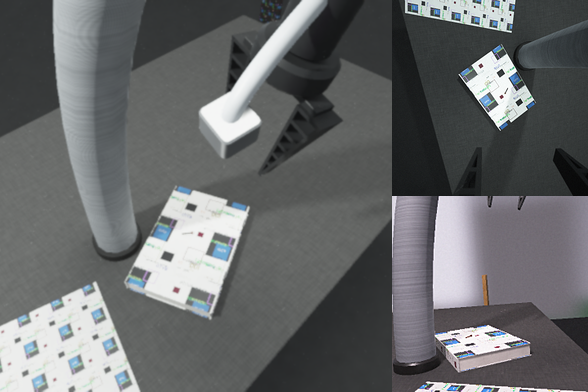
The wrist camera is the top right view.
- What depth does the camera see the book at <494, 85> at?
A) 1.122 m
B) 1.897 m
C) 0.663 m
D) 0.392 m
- D) 0.392 m
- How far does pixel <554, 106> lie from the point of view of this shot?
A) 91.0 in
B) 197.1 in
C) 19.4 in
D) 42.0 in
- C) 19.4 in
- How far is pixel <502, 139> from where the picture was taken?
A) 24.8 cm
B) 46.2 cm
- B) 46.2 cm
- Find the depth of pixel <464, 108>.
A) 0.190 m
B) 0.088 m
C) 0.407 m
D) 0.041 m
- C) 0.407 m
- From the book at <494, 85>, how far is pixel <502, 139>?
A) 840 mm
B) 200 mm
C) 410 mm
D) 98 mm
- B) 200 mm
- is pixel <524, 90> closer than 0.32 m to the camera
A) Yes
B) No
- B) No
